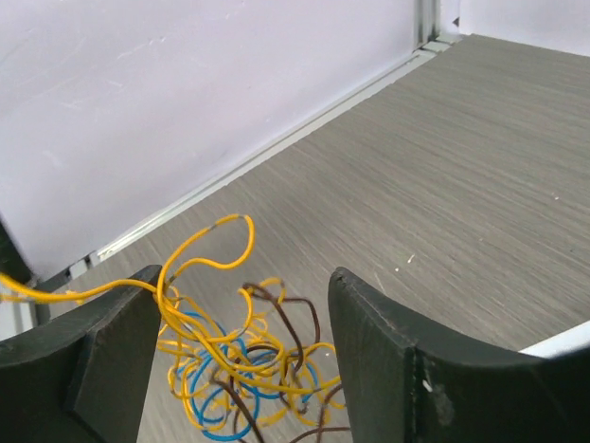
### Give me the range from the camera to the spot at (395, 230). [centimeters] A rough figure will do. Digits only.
42

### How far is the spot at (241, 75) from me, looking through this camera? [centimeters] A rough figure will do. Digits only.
57

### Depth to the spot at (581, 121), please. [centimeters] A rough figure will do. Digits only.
46

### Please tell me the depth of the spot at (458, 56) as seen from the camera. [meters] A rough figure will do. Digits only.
0.61

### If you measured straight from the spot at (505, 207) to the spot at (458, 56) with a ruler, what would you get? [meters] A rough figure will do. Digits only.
0.31

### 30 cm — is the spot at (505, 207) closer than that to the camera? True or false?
False.

